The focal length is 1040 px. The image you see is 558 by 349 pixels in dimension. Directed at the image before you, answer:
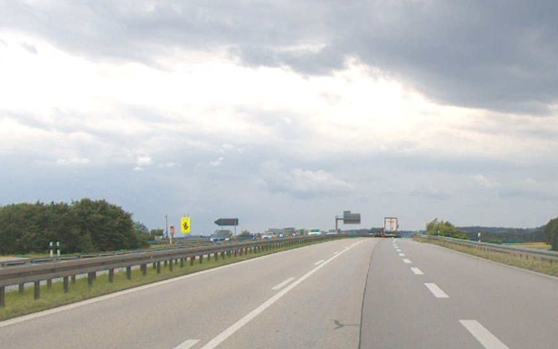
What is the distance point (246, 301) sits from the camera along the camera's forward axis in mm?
20900

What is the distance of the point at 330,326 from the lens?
15.5 meters

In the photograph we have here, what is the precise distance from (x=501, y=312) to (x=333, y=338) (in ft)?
18.7

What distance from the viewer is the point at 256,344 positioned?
13172 mm

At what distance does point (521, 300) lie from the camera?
21.6 metres

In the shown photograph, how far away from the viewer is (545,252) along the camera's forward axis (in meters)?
39.7

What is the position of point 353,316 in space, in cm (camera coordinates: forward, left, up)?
(1743, -126, -229)

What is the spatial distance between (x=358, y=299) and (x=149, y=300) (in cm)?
420

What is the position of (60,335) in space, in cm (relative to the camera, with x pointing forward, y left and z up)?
(1402, 288, -204)

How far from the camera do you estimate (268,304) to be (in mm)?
19908

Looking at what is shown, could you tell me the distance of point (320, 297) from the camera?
21.9 metres

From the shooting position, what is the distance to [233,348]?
41.4 ft

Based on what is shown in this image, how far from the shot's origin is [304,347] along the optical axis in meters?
12.8

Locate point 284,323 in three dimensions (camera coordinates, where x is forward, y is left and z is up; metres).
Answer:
(16.09, -0.09, -2.21)

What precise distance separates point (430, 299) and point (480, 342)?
7838 millimetres
